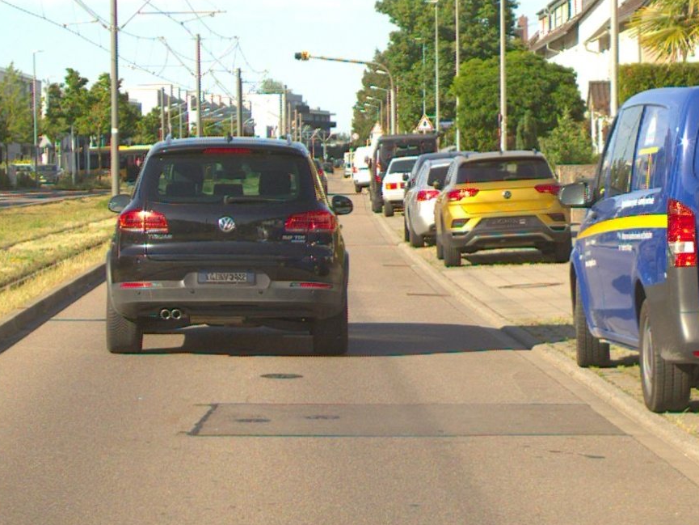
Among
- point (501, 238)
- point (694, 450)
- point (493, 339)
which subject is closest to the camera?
point (694, 450)

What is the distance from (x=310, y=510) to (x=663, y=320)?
4.95m

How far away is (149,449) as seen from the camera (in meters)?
14.2

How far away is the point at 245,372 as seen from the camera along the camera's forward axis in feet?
63.4

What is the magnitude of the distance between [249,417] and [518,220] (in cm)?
2185

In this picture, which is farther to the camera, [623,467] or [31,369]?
[31,369]

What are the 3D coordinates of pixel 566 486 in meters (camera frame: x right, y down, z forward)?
(0.99, 1.02, 12.71)

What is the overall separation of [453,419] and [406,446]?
1.50 metres

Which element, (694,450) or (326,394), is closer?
(694,450)

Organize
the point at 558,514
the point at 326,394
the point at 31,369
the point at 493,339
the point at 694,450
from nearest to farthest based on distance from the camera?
the point at 558,514 < the point at 694,450 < the point at 326,394 < the point at 31,369 < the point at 493,339

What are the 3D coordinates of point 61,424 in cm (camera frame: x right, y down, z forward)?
(-161, 89, 1540)

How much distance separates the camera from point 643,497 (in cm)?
1231

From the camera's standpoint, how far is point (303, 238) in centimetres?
1999

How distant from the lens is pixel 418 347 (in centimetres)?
2189

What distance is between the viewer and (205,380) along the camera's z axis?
18.5 metres

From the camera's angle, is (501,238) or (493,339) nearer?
(493,339)

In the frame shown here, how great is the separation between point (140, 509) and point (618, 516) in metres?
2.06

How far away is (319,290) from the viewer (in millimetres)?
19745

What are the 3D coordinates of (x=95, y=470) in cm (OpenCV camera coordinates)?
(-122, 99, 1333)

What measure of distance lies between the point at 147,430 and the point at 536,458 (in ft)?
7.82

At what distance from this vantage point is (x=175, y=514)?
1159 centimetres

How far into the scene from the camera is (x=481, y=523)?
11.5 m

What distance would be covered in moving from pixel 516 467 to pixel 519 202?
80.3 ft
